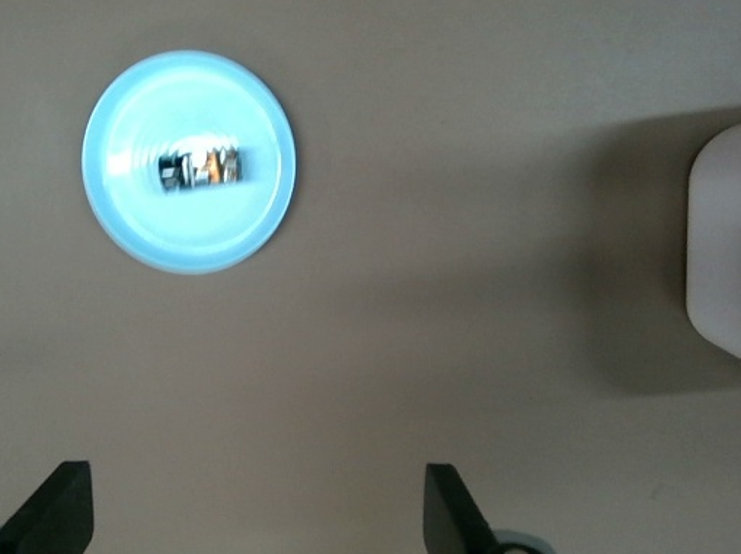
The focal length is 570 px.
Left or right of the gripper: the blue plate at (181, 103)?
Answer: Left.
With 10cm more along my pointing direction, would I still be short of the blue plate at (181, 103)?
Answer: Yes.
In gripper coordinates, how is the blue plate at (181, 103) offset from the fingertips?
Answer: Left 8.8cm, up 18.7cm and forward 34.1cm.
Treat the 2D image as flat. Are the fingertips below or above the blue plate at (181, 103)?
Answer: Below.
